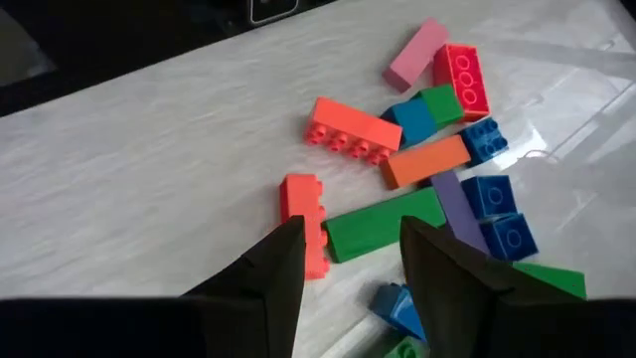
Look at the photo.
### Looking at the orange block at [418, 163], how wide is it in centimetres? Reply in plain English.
My estimate is 2.3 cm.

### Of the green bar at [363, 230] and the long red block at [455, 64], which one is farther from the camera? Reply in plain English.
That would be the long red block.

